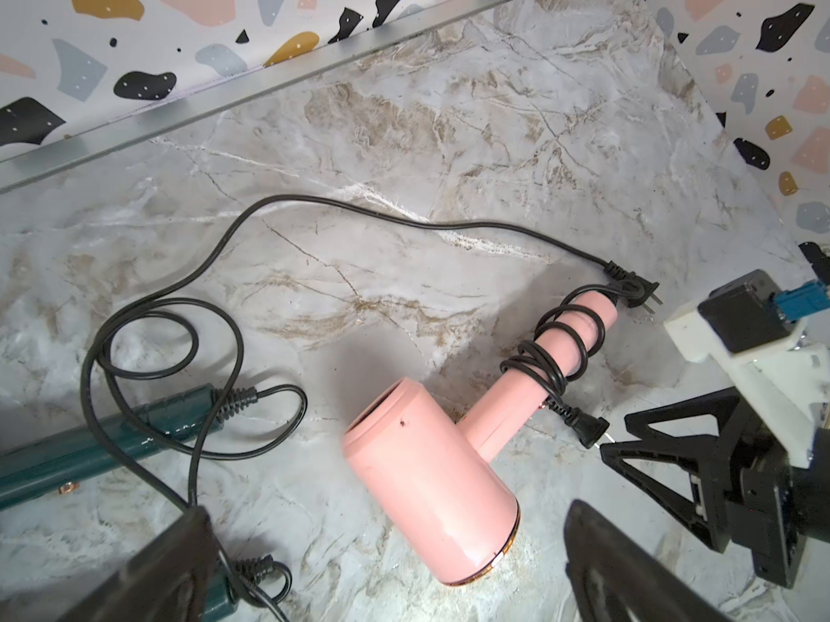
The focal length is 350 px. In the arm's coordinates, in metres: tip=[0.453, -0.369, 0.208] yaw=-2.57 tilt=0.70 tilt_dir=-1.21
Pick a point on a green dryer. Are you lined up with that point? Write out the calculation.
Green dryer: at (58, 464)
Spot straight below the gripper: (353, 454)
Offset right in the image ~ -0.179 m
Offset up in the image ~ -0.003 m
Image right, in the arm's axes = (cos(yaw), sin(yaw)) = (cos(-2.57), sin(-2.57)) = (-0.841, -0.541)
Image up, in the arm's axes = (-sin(yaw), cos(yaw)) = (0.541, -0.841)
Move = offset right * image right + offset up * image up = -0.179 * (-0.841, -0.541) + (-0.003) * (0.541, -0.841) = (0.149, 0.099) m
New position = tip + move = (0.453, -0.369) + (0.149, 0.099) = (0.602, -0.270) m
Length of the move = sqrt(0.149**2 + 0.099**2) = 0.179 m
Lined up (within 0.02 m)? 0.179 >= 0.02, so no
